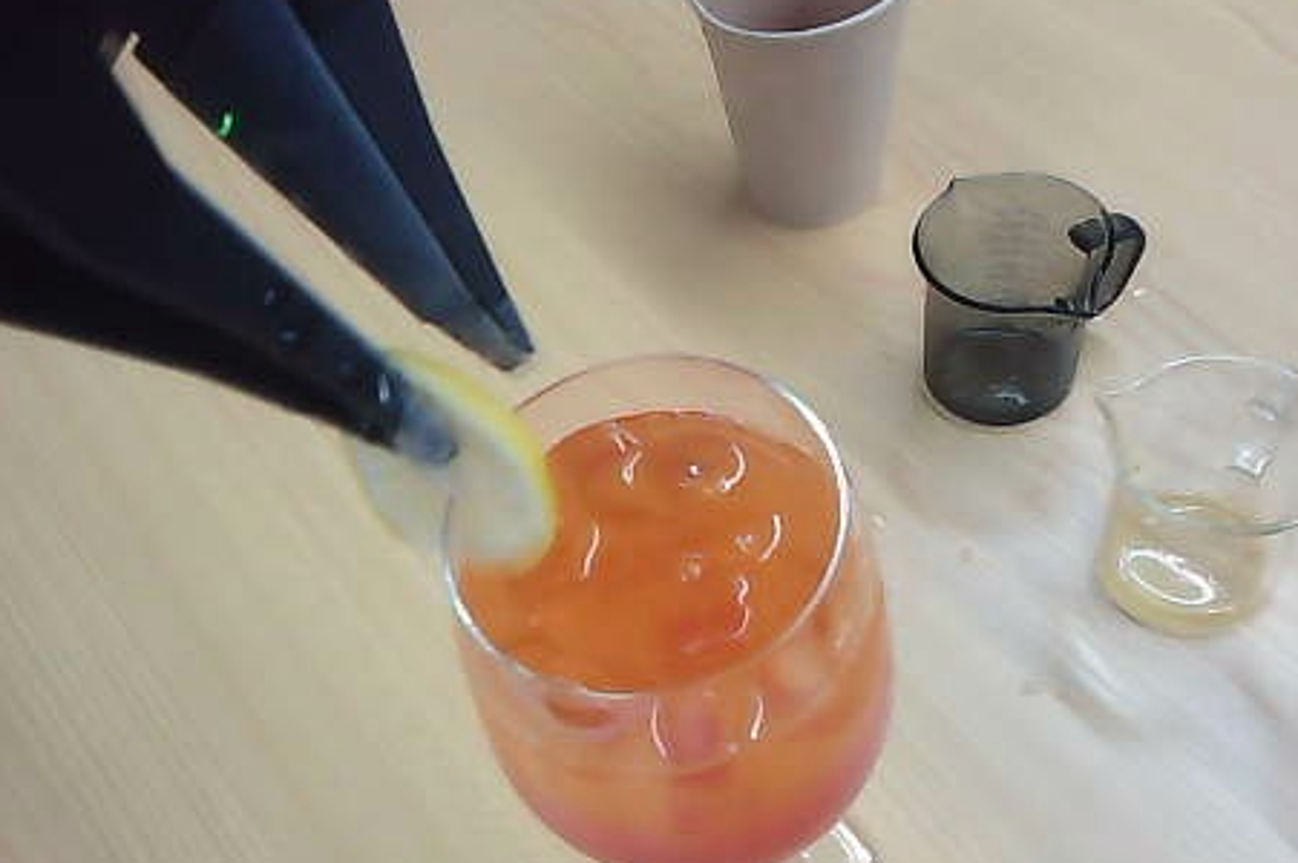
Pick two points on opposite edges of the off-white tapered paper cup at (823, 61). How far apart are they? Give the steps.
Real size ≈ 6.5 cm
Edge pixels: (708, 41), (893, 73)
Apparent size = sqrt((893 - 708)^2 + (73 - 41)^2) = 188 px
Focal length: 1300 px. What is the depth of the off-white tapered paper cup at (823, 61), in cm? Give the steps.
Depth = focal length * real size / apparent size = 1300 * 6.5 / 188 = 44.9 cm
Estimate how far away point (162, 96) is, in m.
0.625
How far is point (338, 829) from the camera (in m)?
0.407
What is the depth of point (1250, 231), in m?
0.467
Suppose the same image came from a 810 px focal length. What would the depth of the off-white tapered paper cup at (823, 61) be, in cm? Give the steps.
Depth = focal length * real size / apparent size = 810 * 6.5 / 188 = 28.0 cm
